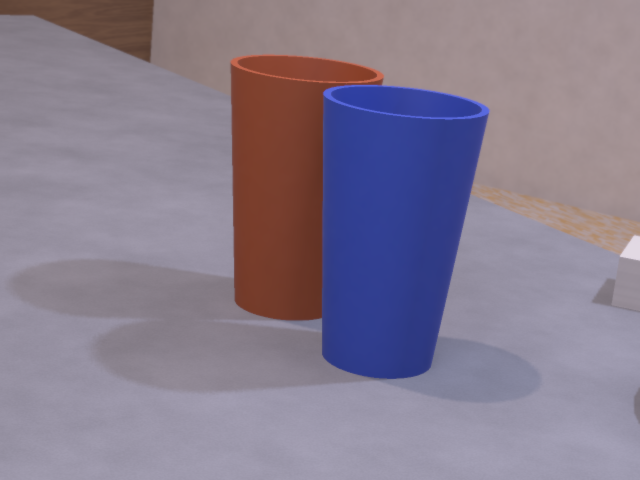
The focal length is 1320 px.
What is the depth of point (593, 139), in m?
3.887
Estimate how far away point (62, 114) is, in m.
0.959
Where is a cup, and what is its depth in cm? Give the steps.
Pixel: (281, 179)
Edge pixels: (307, 57), (307, 319)
Size in pixels = 319 − 57 = 262 px
Actual size ≈ 12.1 cm
Depth = focal length × actual size / size in pixels = 1320 × 12.1 / 262 = 61.0 cm
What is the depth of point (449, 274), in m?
0.533
